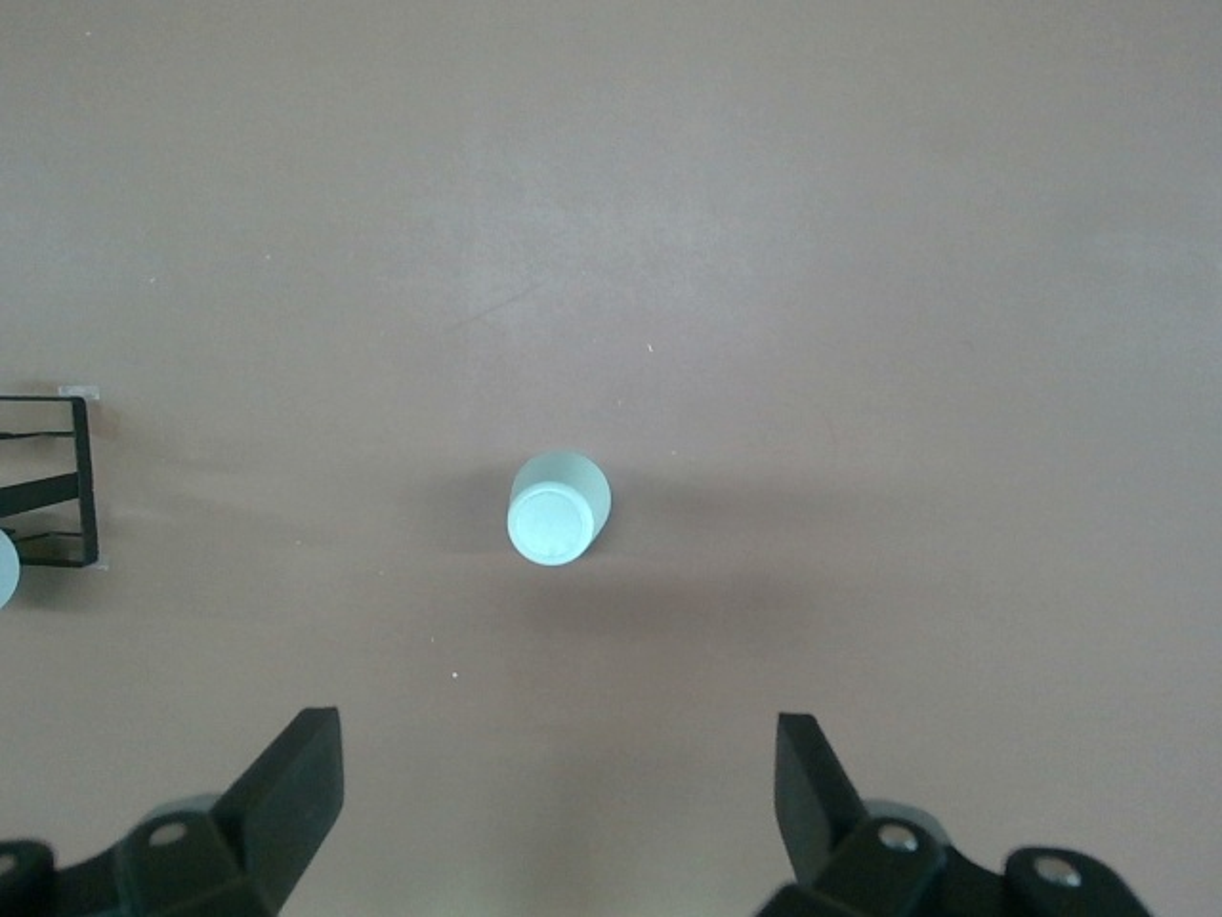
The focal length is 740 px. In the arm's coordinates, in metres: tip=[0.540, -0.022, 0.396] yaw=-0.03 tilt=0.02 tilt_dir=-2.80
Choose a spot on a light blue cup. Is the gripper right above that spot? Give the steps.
Light blue cup: at (562, 491)
Going straight down, the gripper lands at: (607, 474)
Offset right in the picture ≈ -0.027 m
Offset up in the picture ≈ 0.001 m
Picture right, in the arm's axes = (cos(yaw), sin(yaw)) = (cos(-0.03), sin(-0.03)) = (1.000, -0.030)
Picture up, in the arm's axes = (-sin(yaw), cos(yaw)) = (0.030, 1.000)
Move = offset right * picture right + offset up * picture up = -0.027 * (1.000, -0.030) + 0.001 * (0.030, 1.000) = (-0.027, 0.002) m
Goal = tip + move = (0.540, -0.022) + (-0.027, 0.002) = (0.513, -0.020) m
Distance to move = sqrt((-0.027)^2 + 0.002^2) = 0.027 m
Lined up (within 0.02 m)? 0.027 >= 0.02, so no
